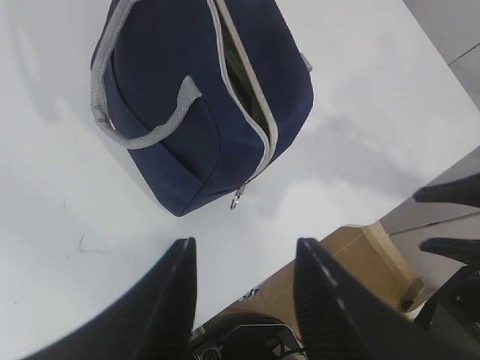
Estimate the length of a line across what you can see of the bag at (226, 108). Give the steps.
Physical size ~ 21.8 cm
Opposite edges: (91, 108), (310, 108)
Size in pixels = 310 - 91 = 219 px
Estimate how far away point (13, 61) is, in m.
0.46
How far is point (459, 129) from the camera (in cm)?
73.9
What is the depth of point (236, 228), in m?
0.50
